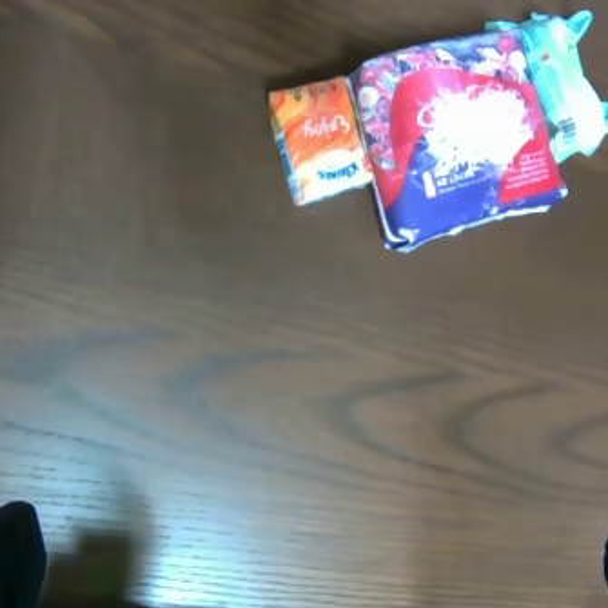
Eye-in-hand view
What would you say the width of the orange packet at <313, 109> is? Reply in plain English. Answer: 2.1 inches wide.
